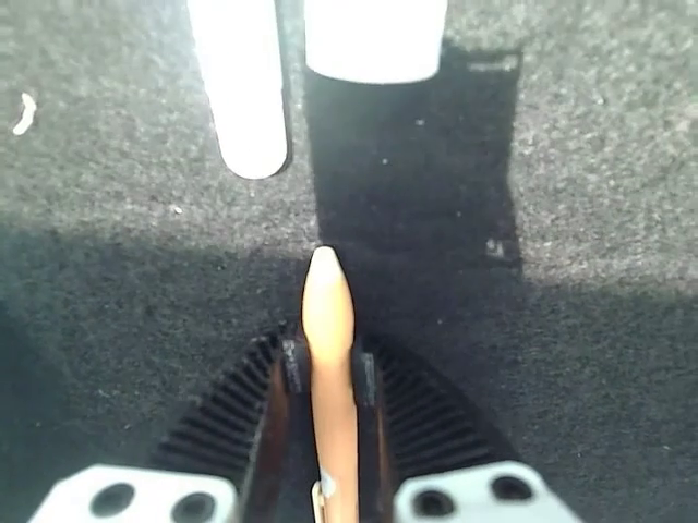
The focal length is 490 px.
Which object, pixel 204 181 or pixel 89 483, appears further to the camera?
pixel 204 181

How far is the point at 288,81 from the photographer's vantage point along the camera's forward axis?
94mm

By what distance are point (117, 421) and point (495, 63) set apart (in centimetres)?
14.3

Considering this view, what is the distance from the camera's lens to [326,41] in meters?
0.088

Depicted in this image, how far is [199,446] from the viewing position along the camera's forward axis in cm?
8.6

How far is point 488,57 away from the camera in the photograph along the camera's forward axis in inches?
3.57

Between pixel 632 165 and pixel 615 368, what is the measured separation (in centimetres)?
5.9

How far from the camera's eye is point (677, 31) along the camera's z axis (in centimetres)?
8.7

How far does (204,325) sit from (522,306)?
0.082 m

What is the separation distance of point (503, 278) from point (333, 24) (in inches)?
2.67

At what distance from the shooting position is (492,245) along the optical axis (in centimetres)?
11.3

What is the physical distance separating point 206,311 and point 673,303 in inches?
4.57

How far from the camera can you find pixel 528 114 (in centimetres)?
9.7

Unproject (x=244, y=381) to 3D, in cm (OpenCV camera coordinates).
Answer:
(-2.4, 2.5, 10.2)

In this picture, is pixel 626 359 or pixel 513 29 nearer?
pixel 513 29

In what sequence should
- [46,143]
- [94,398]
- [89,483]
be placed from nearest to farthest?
[89,483] < [46,143] < [94,398]

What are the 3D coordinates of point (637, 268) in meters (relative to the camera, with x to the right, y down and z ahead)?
(0.065, 0.002, 0.115)

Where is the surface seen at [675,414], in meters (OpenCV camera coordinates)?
(0.090, 0.044, 0.141)

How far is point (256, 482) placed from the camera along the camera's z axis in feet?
0.278

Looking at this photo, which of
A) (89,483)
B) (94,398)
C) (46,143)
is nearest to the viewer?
(89,483)

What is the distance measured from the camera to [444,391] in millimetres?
101

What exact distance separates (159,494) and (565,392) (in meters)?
0.108

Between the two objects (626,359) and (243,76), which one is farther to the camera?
(626,359)
